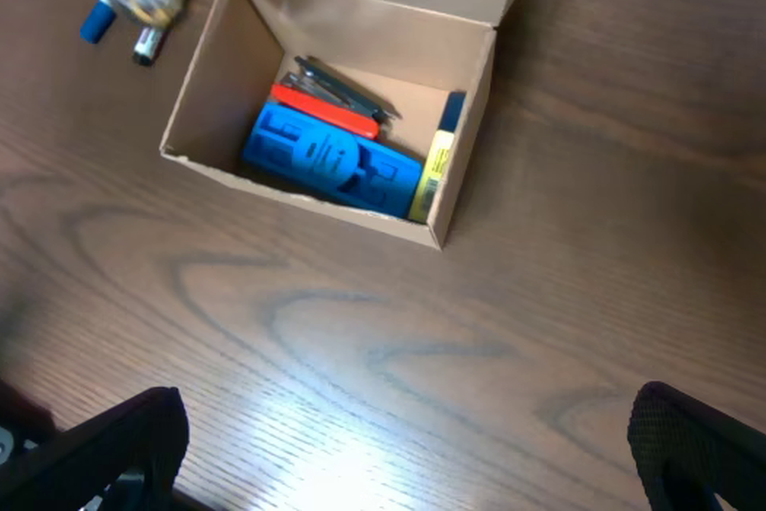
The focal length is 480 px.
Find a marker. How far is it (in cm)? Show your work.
Position in the image: (152, 35)
Edges: (140, 64), (154, 28)
Size in the image = sqrt((154 - 140)^2 + (64 - 28)^2) = 39 px
True size ≈ 3.6 cm
Distance from the camera = focal length * true size / size in the image = 480 * 3.6 / 39 = 44.3 cm
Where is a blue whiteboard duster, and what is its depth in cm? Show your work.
Position in the image: (301, 148)
Edges: (253, 129), (414, 195)
Size in the image = sqrt((414 - 253)^2 + (195 - 129)^2) = 174 px
True size ≈ 14.3 cm
Distance from the camera = focal length * true size / size in the image = 480 * 14.3 / 174 = 39.4 cm
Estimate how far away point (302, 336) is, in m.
0.384
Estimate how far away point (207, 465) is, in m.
0.379
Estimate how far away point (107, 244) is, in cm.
41.8
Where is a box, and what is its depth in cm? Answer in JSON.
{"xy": [401, 37], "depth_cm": 33.9}
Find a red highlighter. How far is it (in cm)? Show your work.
Position in the image: (317, 108)
Edges: (272, 91), (378, 132)
Size in the image = sqrt((378 - 272)^2 + (132 - 91)^2) = 114 px
True size ≈ 9.7 cm
Distance from the camera = focal length * true size / size in the image = 480 * 9.7 / 114 = 40.8 cm
